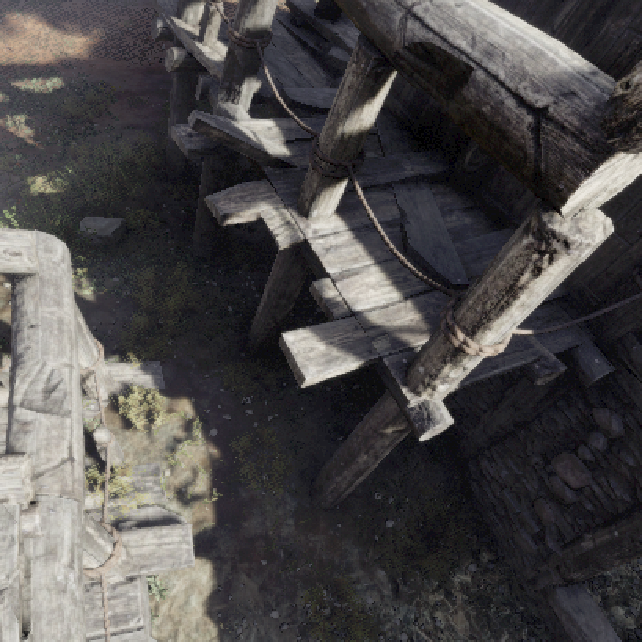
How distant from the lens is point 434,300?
512 centimetres

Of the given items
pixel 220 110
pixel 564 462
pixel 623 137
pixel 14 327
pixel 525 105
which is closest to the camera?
pixel 623 137

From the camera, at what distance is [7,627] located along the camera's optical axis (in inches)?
92.2

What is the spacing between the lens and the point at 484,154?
6.22 meters

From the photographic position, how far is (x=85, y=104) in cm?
1119

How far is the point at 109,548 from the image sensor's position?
425 centimetres

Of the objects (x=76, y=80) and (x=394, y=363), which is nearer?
(x=394, y=363)

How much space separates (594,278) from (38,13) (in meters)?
16.2

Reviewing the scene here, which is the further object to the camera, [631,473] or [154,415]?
[154,415]

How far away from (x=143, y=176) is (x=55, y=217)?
2.37m

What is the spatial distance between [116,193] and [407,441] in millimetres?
6984

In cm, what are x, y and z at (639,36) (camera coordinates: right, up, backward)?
(257, 229, -492)

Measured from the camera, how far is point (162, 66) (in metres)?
13.5

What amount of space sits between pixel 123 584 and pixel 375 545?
335 cm

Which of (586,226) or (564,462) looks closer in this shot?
(586,226)

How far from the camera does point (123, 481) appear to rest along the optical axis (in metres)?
5.58

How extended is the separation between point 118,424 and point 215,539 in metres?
1.95

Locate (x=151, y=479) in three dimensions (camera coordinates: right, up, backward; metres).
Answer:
(-2.12, -1.99, -5.85)

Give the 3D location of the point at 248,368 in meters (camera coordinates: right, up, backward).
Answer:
(-1.05, -0.70, -7.02)

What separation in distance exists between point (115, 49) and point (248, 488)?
1277cm

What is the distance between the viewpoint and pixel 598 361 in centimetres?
519

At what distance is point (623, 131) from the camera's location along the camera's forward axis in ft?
9.09

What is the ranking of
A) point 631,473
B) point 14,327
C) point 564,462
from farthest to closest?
point 564,462
point 631,473
point 14,327
